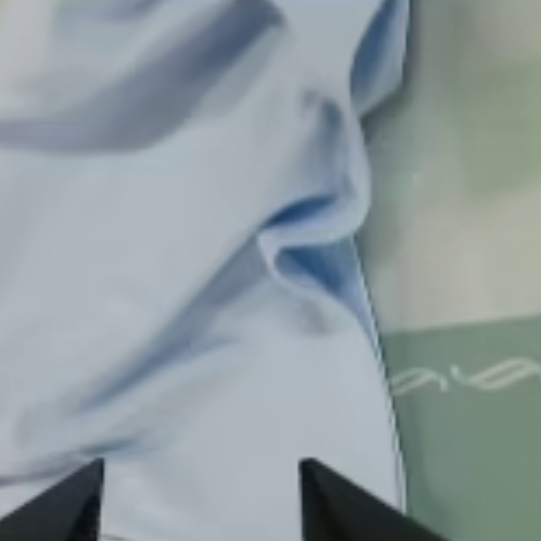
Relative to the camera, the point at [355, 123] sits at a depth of 29 centimeters.
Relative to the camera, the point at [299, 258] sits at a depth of 32 centimeters.
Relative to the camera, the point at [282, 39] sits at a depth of 30 centimeters.
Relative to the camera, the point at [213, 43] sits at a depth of 31 centimeters.
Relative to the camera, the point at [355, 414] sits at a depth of 31 centimeters.
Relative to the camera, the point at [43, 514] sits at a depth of 15 centimeters.
